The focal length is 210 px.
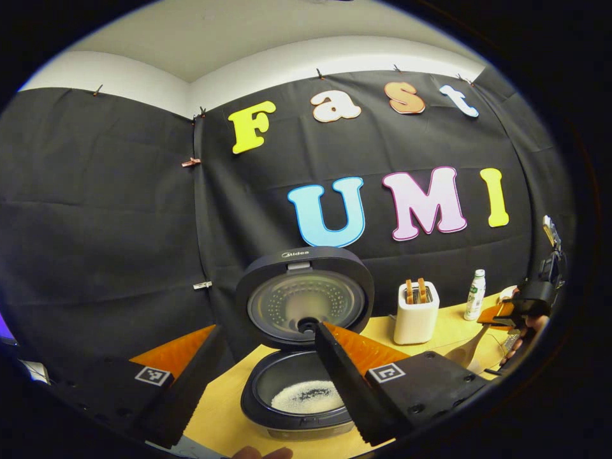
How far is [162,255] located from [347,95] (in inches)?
49.89

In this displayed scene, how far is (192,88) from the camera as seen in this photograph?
110.6cm

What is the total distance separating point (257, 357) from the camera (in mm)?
545

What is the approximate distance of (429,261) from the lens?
2.466 ft

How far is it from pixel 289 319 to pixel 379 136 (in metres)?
0.895

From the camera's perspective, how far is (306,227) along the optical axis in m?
0.862

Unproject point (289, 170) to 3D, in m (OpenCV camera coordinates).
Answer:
(-0.069, -0.304, 0.890)

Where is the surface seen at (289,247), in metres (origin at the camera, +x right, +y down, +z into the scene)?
(-0.070, 0.087, 0.884)

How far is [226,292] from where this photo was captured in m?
0.927

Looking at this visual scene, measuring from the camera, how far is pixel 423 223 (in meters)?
0.762

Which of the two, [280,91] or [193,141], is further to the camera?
[193,141]

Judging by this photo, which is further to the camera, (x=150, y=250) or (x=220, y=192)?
(x=220, y=192)

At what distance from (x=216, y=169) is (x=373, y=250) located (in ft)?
2.935

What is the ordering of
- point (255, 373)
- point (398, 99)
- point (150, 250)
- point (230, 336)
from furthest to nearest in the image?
point (230, 336)
point (398, 99)
point (150, 250)
point (255, 373)

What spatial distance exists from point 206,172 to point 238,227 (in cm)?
42.2

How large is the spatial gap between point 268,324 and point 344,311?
150 millimetres

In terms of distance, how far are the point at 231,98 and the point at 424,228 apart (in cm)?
137.0

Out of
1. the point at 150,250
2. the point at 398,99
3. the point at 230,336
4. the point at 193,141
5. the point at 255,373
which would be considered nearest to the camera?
the point at 255,373

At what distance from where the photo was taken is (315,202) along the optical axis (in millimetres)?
861

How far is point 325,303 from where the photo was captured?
0.352 meters

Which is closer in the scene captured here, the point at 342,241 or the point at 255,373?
the point at 255,373

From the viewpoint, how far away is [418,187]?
0.767m

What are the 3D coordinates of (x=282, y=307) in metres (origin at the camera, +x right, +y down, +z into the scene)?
(-0.039, 0.163, 0.349)
